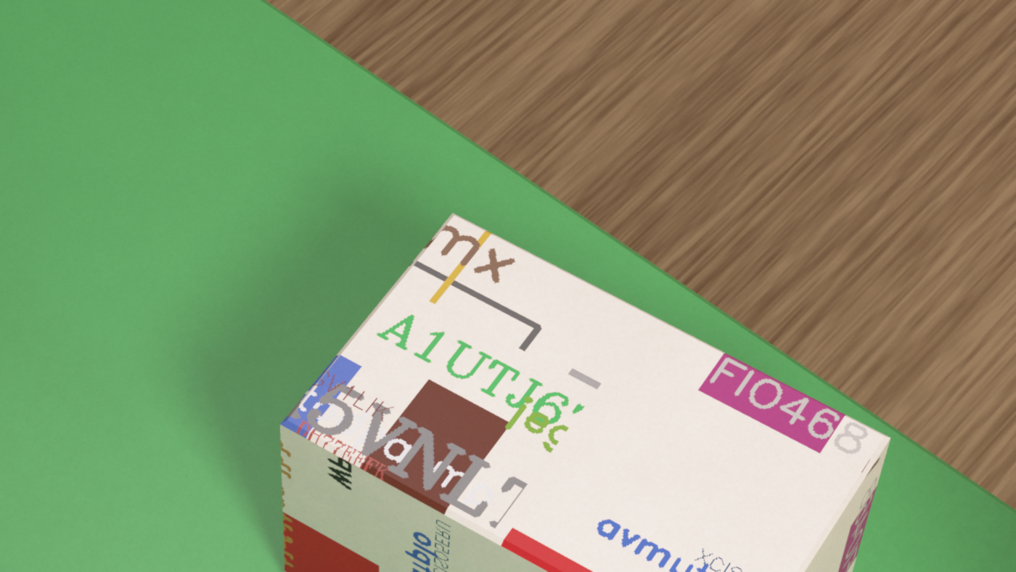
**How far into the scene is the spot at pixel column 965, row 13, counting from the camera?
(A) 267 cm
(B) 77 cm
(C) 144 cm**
C

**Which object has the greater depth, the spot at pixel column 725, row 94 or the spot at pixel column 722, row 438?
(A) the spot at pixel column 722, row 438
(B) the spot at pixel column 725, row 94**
B

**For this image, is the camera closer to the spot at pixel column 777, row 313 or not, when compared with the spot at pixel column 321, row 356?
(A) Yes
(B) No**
B

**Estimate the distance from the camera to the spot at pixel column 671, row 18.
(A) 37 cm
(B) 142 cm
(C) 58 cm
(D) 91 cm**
B

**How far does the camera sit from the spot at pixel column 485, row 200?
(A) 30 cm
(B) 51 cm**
B

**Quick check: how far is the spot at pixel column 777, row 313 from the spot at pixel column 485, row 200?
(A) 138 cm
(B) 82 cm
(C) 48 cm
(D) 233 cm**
B

